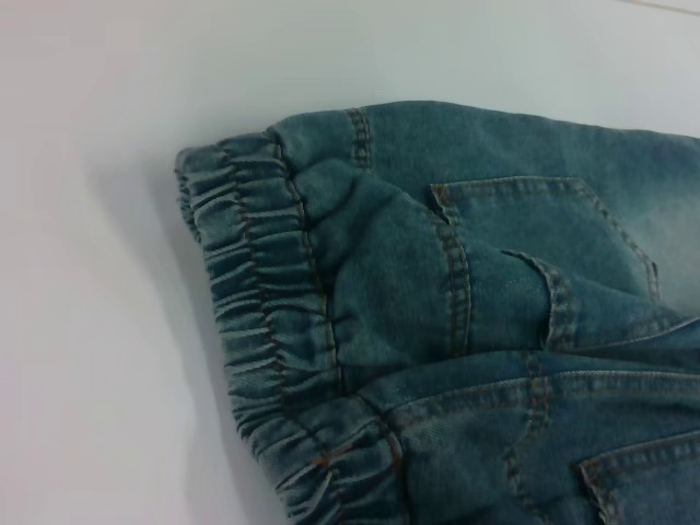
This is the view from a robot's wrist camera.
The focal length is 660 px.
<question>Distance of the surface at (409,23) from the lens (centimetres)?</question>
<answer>38.6 cm or so.</answer>
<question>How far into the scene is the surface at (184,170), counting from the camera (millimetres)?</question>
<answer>Maybe 258 mm.</answer>
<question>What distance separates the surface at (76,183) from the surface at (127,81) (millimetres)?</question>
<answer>I'd say 54 mm.</answer>
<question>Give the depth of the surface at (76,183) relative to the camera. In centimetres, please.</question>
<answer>Maybe 26.1 cm.</answer>
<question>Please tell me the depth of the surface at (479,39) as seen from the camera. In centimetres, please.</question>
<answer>40.8 cm, roughly.</answer>
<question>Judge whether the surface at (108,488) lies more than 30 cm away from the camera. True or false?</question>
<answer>false</answer>
